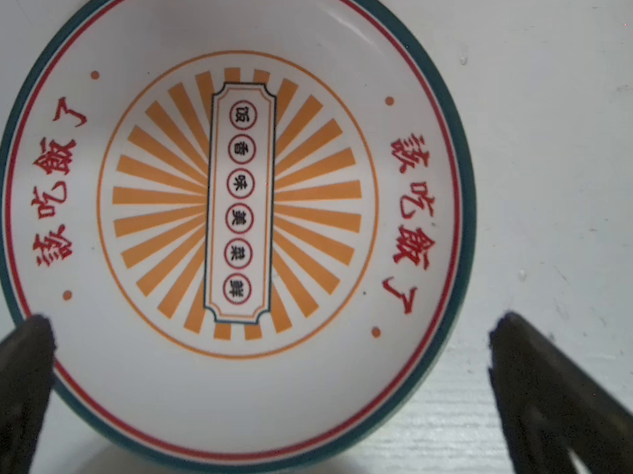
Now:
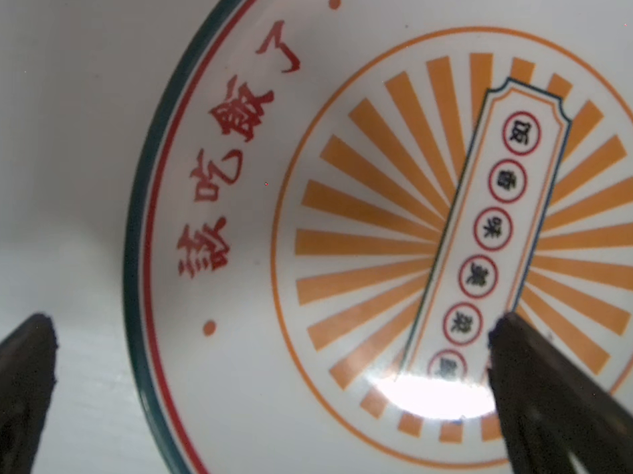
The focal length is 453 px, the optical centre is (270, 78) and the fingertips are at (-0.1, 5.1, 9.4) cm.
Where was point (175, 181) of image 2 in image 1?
[21, 210]
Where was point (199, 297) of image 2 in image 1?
[55, 277]
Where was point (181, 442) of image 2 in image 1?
[63, 376]
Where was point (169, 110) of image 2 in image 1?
[3, 169]
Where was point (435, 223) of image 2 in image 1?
[200, 191]
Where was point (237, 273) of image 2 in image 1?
[80, 257]
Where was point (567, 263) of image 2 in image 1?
[303, 192]
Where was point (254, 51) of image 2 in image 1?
[52, 120]
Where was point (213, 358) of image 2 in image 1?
[74, 314]
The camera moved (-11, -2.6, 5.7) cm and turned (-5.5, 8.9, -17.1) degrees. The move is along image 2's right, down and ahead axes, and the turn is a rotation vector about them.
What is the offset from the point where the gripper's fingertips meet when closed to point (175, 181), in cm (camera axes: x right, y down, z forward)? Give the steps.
Match in image 1: (21, 210)
Lens distortion: small
Corrected for the turn = (21, 210) rotated by (5.5, -8.9, 17.1) degrees = (-99, 80)
Shift in x = -99 - 175 = -274 px
Pixels from centre = -99 - 270 = -369 px
Depth = (focal length · move right - pixels from centre · move ahead) / shift = (453 · (-11) - (-369) · 5.7) / (-274) = (-4983 - (-2103.3)) / (-274) = -2879.7 / (-274) = 10.5 cm
Right of the camera ≈ -2.2 cm
Down from the camera ≈ 2.2 cm
From the fingertips = (right, down, depth) - fingertips = (-2.2, 2.2, 10.5) - (-0.1, 5.1, 9.4) = (-2.1, -2.9, 1.1) cm
Would closing now pinch that exact spot? no
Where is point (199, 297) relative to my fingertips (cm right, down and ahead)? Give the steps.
Match in image 1: (55, 277)
Lens distortion: small
Corrected for the turn = (55, 277) rotated by (5.5, -8.9, 17.1) degrees = (-77, 158)
Shift in x = -77 - 199 = -276 px
Pixels from centre = -77 - 270 = -347 px
Depth = (focal length · move right - pixels from centre · move ahead) / shift = (453 · (-11) - (-347) · 5.7) / (-276) = (-4983 - (-1977.9)) / (-276) = -3005.1 / (-276) = 10.9 cm
Right of the camera ≈ -1.7 cm
Down from the camera ≈ 4.9 cm
From the fingertips = (right, down, depth) - fingertips = (-1.7, 4.9, 10.9) - (-0.1, 5.1, 9.4) = (-1.6, -0.2, 1.5) cm
Would closing now pinch that exact spot? maybe
